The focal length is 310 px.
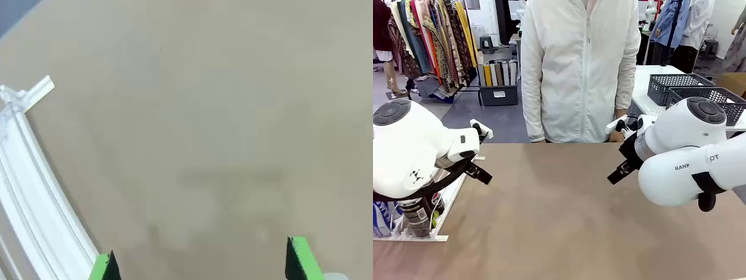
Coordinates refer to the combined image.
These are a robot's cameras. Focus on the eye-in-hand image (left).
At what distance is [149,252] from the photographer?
243 mm

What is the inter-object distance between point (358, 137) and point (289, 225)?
3.69 inches

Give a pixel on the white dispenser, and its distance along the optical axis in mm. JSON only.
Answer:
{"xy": [17, 193], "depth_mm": 267}

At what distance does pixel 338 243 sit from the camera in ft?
0.722

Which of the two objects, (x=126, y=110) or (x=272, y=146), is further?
(x=126, y=110)

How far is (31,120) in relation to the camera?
0.284m

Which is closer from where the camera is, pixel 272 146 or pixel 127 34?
pixel 272 146

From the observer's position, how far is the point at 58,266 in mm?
247

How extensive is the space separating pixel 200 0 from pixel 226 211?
7.66 inches

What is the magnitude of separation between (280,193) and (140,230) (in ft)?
0.390

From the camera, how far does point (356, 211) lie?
0.730 ft

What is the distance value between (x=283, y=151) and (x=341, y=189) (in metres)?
0.058

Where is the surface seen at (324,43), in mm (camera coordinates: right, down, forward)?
(124, -88, 252)

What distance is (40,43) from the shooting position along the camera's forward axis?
0.300 meters

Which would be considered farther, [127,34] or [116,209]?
[127,34]

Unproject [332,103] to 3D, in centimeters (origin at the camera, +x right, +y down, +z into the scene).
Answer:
(12.3, -3.1, 24.2)

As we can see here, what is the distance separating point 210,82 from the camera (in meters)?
0.262

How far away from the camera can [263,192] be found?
238 millimetres
